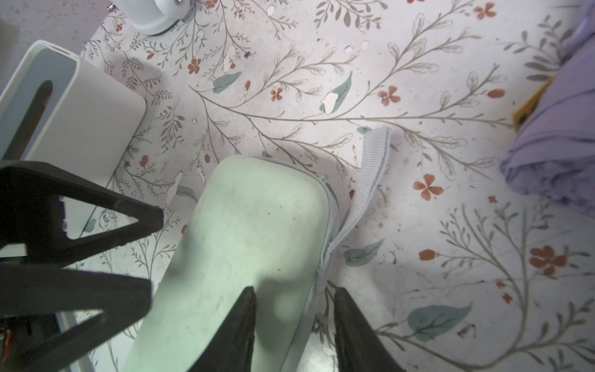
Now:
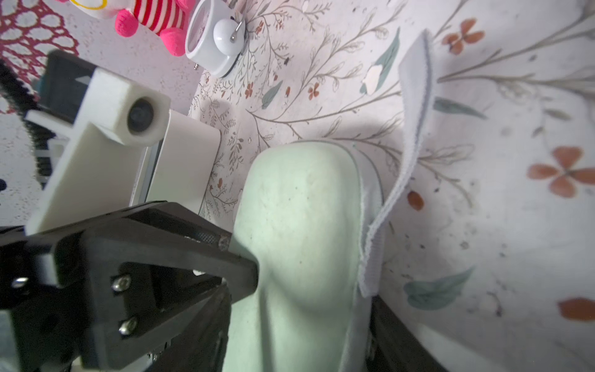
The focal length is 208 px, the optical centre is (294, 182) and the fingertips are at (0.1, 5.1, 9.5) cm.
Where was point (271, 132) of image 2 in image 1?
[225, 119]
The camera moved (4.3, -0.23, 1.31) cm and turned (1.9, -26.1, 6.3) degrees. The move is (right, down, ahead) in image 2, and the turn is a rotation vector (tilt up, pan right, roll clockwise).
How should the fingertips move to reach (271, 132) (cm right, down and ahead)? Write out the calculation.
Same point in image 1: (225, 119)
Lens distortion: small
Corrected for the turn = (225, 119) rotated by (-1.9, 26.1, -6.3) degrees = (317, 132)
Parallax in x = 317 - 271 = 46 px
Pixels from centre = 317 - 294 = 23 px
Depth = (focal length × move right - pixels from centre × move ahead) / parallax = (208 × 4.3 - 23 × 1.31) / 46 = (894.4 - 30.13) / 46 = 864.27 / 46 = 18.8 cm
Right of the camera ≈ -2.1 cm
Down from the camera ≈ -4.2 cm
Offset = (right, down, depth) - fingertips = (-2.1, -4.2, 18.8) - (0.1, 5.1, 9.5) = (-2.2, -9.3, 9.3) cm
Is that point where the fingertips would close? no
